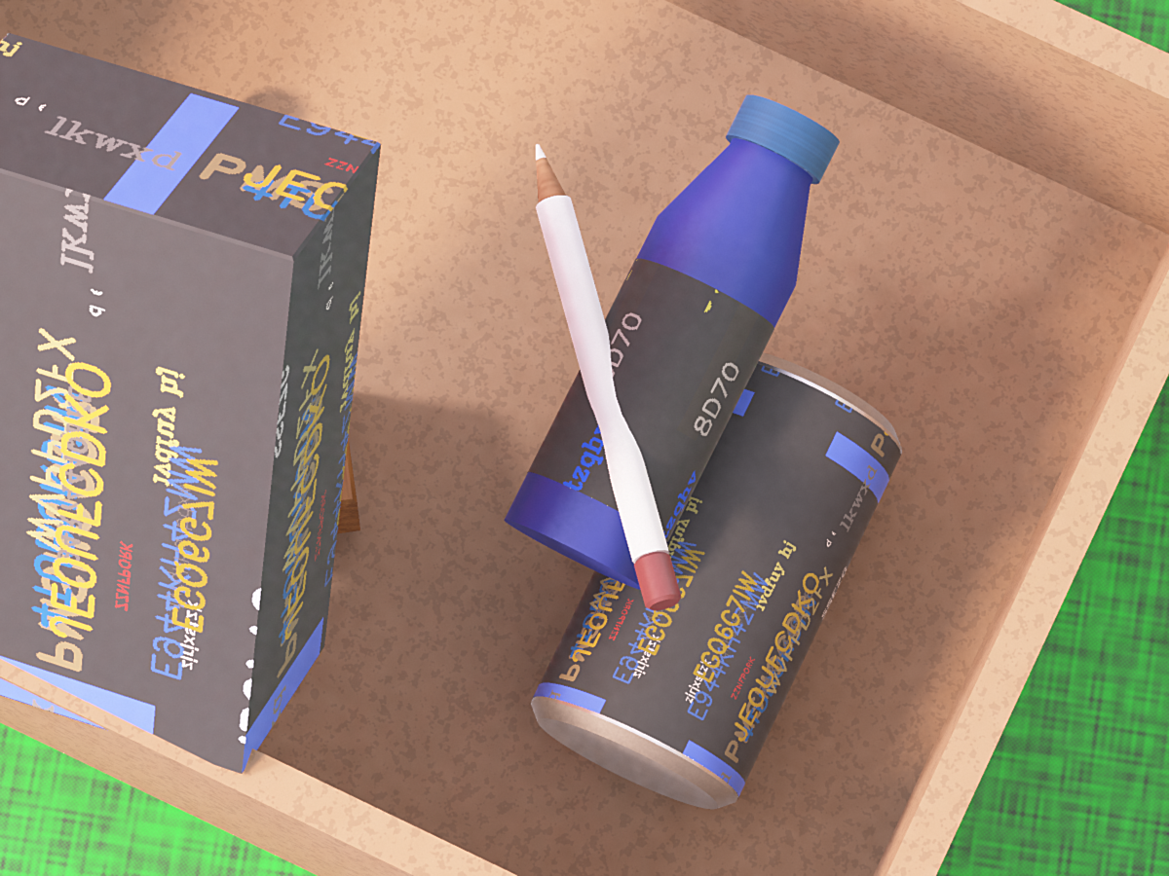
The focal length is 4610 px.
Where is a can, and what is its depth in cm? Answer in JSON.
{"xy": [739, 593], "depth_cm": 131.0}
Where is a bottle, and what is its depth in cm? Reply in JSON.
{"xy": [682, 337], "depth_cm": 128.7}
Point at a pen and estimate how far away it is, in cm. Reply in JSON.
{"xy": [603, 392], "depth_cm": 128.7}
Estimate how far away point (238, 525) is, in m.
1.19
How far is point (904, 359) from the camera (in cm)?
139.2
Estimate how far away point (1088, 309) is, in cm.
139.7
